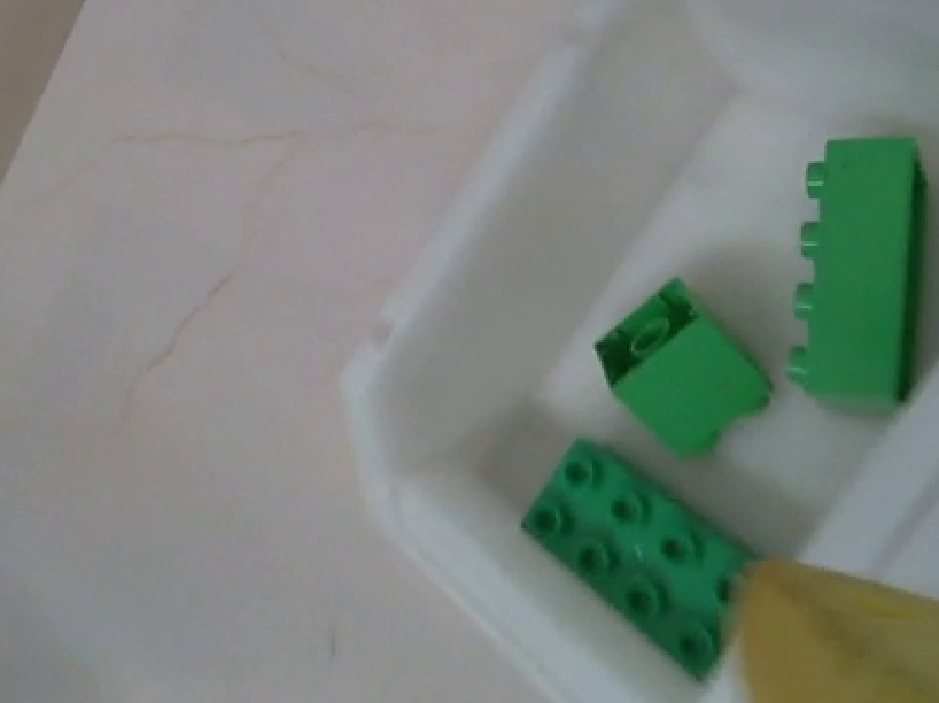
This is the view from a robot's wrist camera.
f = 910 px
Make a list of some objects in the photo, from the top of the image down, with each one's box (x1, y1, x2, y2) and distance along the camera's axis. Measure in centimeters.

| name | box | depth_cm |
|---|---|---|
| green toy brick | [787, 136, 928, 409] | 20.8 |
| green toy brick | [597, 280, 771, 455] | 23.5 |
| green toy brick | [521, 441, 755, 680] | 22.9 |

